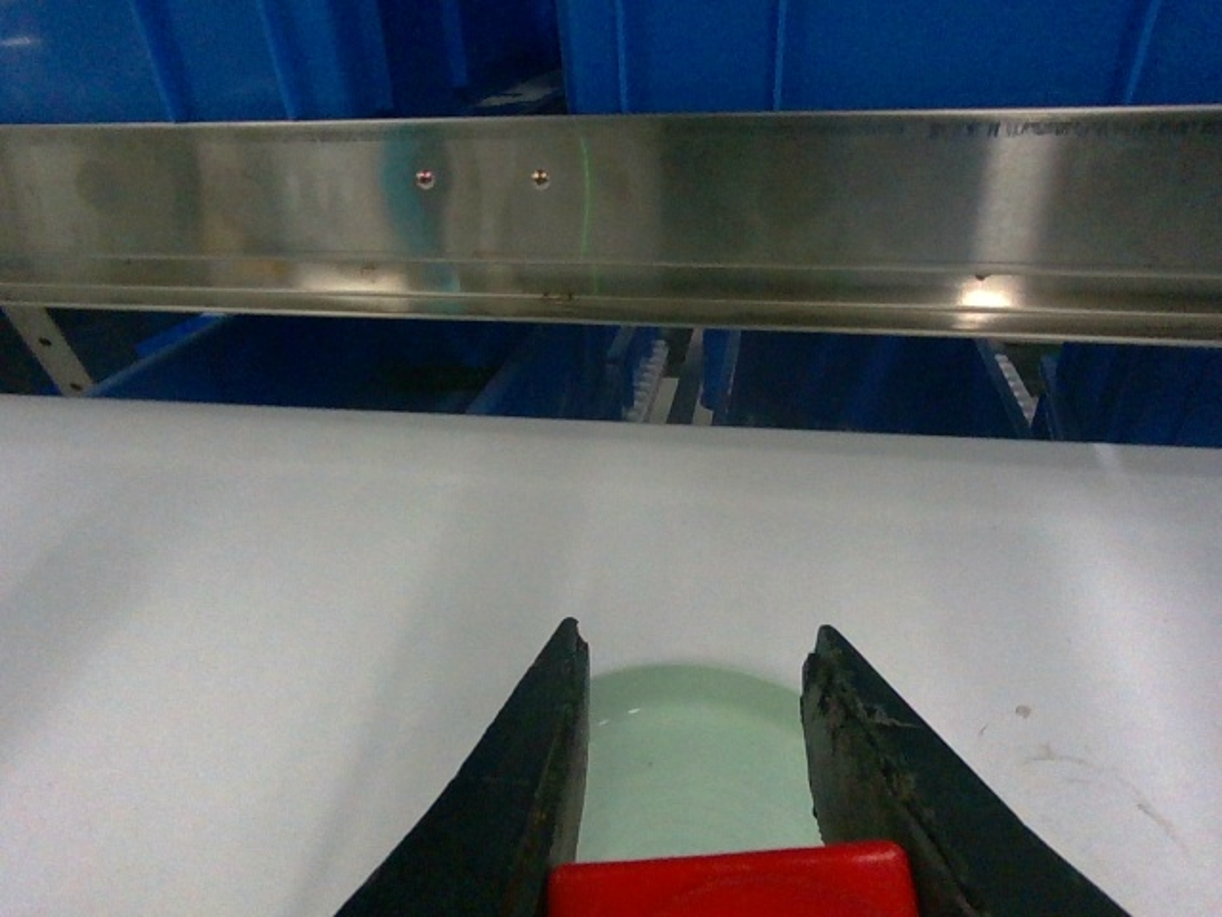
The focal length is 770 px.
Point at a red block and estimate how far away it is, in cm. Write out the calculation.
Location: (736, 885)
Edges: (552, 878), (911, 878)
Apparent span = 911 - 552 = 359 px
Actual span ≈ 3.3 cm
Depth = focal length * actual span / apparent span = 770 * 3.3 / 359 = 7.1 cm
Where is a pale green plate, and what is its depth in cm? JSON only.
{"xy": [688, 755], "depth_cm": 30.4}
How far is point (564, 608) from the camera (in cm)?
36.9
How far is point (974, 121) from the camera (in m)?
0.312
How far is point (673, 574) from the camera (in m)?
0.381
